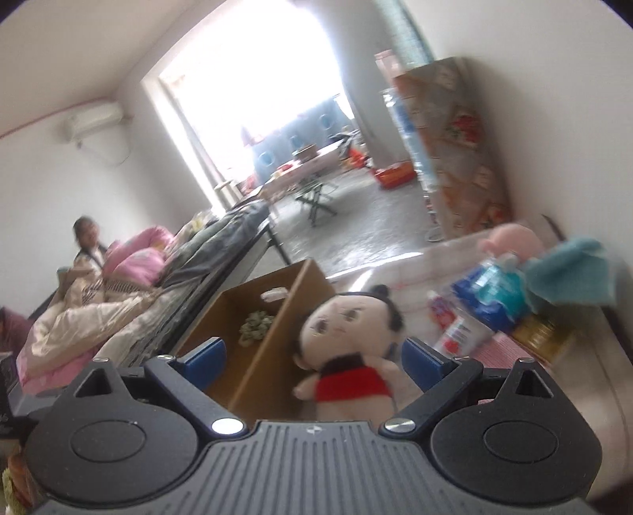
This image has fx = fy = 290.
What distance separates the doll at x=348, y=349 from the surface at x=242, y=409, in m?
0.15

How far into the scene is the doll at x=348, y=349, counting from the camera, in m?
0.35

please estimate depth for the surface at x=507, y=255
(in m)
0.34

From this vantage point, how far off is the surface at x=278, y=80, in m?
3.14

